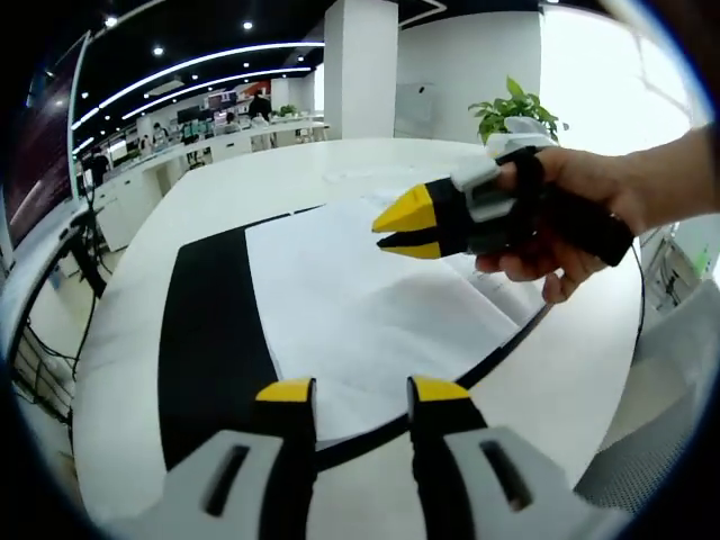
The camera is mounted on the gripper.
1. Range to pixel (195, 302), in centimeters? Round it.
approximately 20 cm
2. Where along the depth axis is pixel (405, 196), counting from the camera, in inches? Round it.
approximately 6 in
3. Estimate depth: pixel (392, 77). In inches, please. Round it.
approximately 87 in
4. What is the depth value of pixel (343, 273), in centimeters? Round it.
approximately 23 cm
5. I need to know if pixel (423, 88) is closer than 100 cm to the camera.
no
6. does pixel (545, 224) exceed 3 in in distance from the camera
yes
